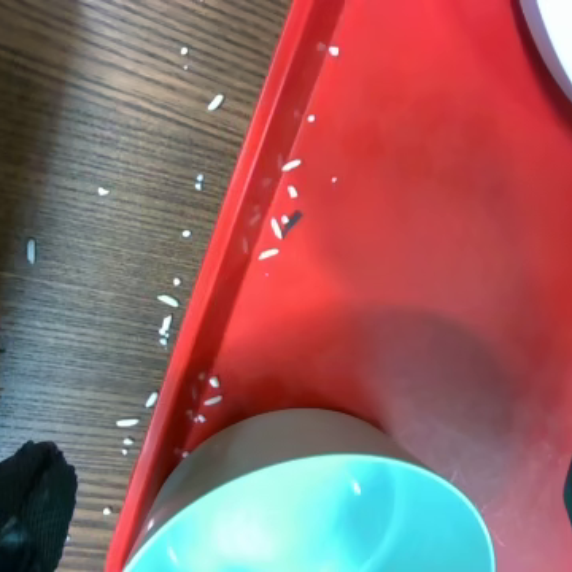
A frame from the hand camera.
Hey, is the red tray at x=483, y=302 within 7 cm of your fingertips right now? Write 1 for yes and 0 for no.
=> 0
